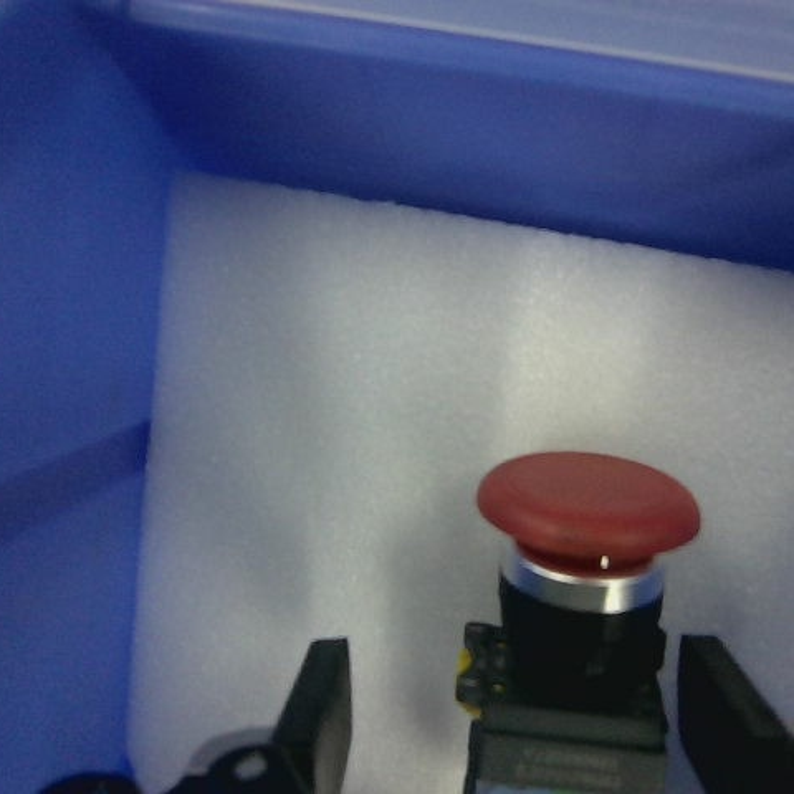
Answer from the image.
sideways offset the red button vs gripper
[centimeters] Roughly is fine. Spell it out.
One centimetre to the right.
Compute the up-down displacement of the red button from the gripper's pointing axis in the tool frame. [centimeters] Roughly is fine. Spell it out.
Four centimetres up.
